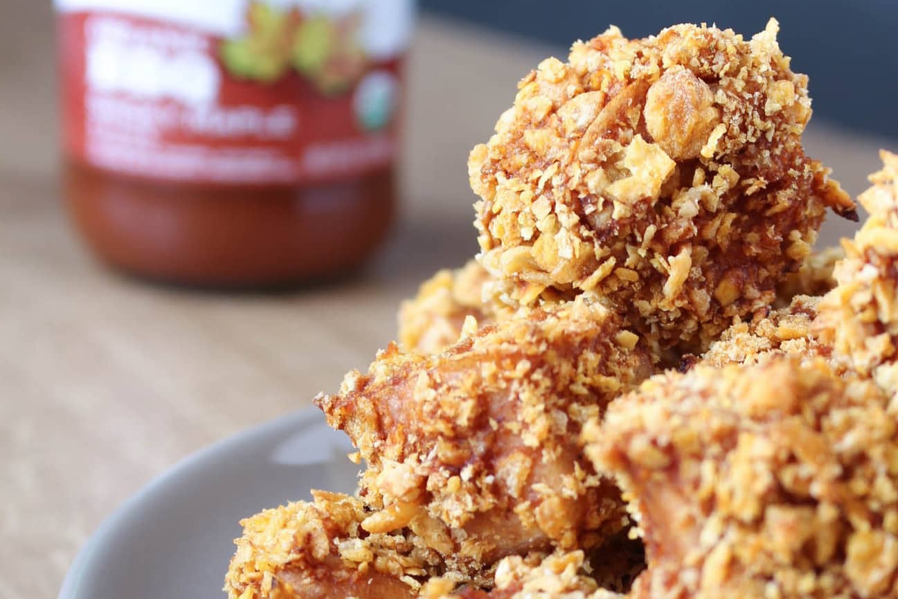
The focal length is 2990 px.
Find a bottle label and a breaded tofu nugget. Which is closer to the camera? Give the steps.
Bottle label: pixel (232, 9), depth ≈ 52.9 cm
Breaded tofu nugget: pixel (656, 181), depth ≈ 36.5 cm
Depths: 36.5 < 52.9
Closer to the camera: breaded tofu nugget
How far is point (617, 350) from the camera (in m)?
0.364
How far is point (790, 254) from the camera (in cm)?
37.6
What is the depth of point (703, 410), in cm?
33.6
